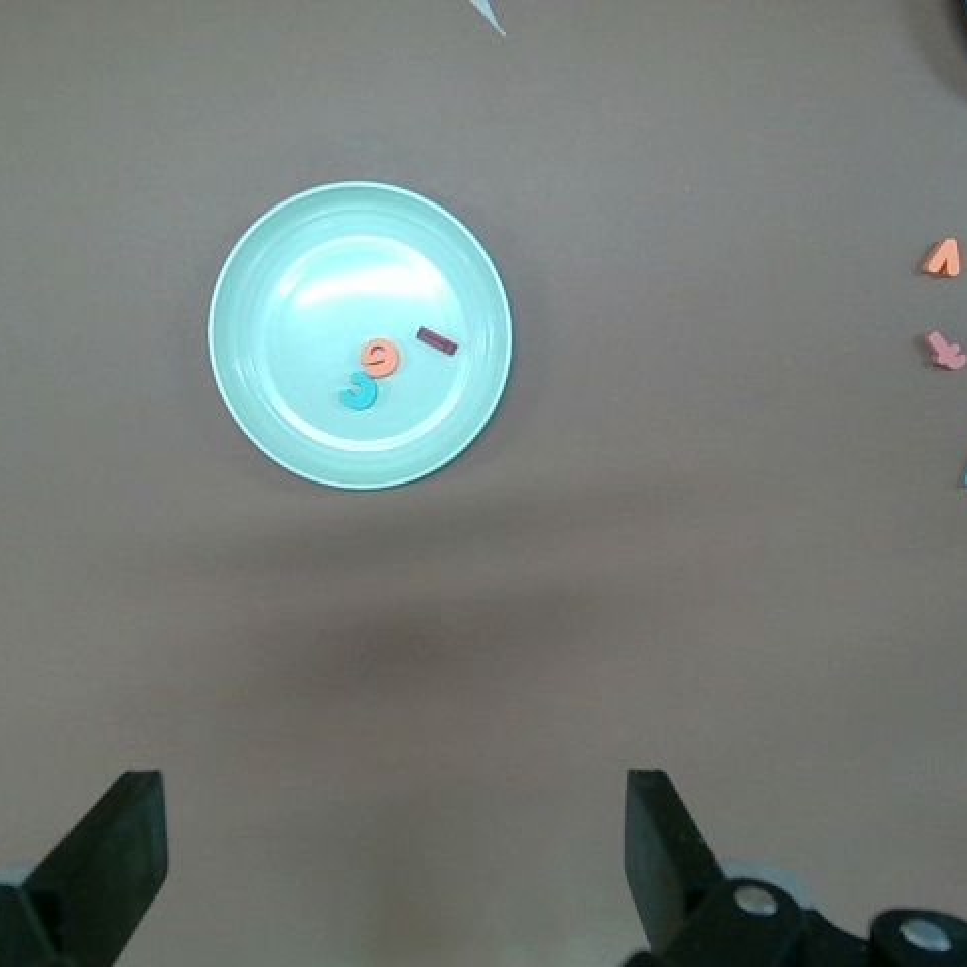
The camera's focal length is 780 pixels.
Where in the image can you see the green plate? (x=291, y=272)
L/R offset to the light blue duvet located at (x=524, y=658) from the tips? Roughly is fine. not in the image
